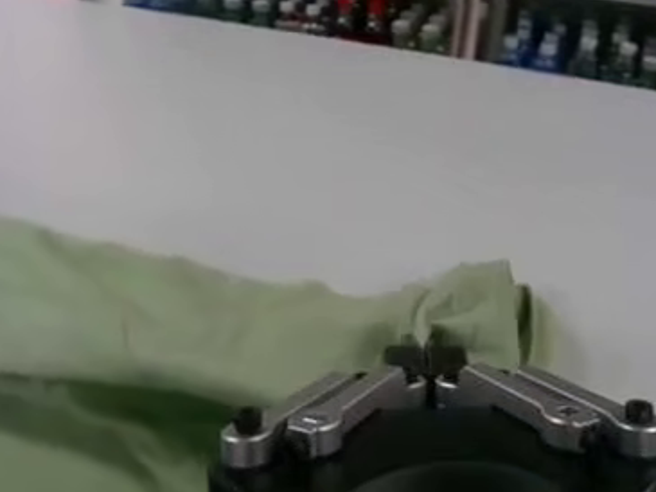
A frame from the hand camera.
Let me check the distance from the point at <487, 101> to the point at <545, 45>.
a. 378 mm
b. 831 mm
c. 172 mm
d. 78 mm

b

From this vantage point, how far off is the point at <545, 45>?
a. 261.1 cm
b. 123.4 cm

b

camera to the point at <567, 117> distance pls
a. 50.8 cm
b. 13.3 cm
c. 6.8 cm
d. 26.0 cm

a

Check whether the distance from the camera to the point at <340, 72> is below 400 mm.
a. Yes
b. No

b

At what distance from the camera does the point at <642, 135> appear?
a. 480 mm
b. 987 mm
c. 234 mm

a

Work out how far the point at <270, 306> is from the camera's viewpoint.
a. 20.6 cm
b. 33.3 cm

b

